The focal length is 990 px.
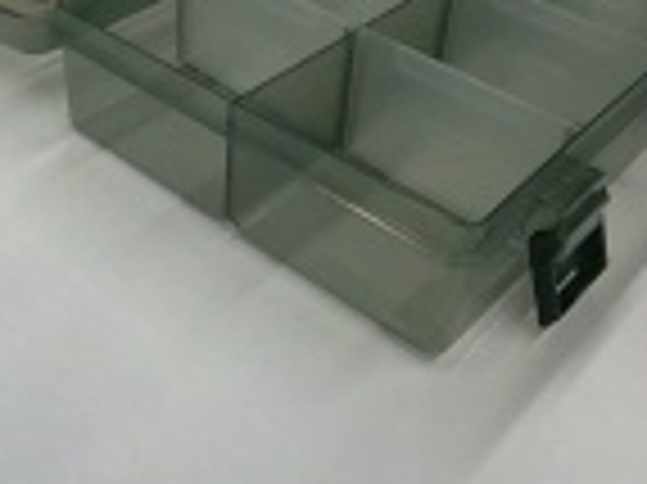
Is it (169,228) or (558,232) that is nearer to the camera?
(558,232)

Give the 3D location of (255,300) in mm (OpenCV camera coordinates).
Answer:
(-17, 14, 237)

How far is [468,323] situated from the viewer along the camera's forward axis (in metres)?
0.235

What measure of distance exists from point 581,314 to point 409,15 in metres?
0.094

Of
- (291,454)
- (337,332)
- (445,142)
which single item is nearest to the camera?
(291,454)

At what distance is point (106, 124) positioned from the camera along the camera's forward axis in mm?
264

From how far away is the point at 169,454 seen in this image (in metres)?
0.203

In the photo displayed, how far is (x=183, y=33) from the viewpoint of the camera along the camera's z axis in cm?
29.4

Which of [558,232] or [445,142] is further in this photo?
[445,142]

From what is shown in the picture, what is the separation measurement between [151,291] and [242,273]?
2.3 cm

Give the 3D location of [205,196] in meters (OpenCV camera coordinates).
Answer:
(-0.031, -0.012, 0.253)

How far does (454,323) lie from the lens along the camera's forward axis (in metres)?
0.225

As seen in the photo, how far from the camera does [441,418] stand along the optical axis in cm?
21.8

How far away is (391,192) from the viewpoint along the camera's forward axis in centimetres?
20.4

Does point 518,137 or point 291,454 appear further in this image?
point 518,137

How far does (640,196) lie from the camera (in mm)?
283

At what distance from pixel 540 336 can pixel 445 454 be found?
43 mm

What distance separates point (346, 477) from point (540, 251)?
0.066 meters

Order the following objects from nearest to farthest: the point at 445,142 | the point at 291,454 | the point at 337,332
the point at 291,454 < the point at 337,332 < the point at 445,142

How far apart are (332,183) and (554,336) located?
0.225 ft

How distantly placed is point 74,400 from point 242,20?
123 millimetres

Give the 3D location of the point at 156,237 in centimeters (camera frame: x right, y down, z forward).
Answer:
(-4.3, -0.1, 24.9)

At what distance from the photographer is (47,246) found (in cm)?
24.2
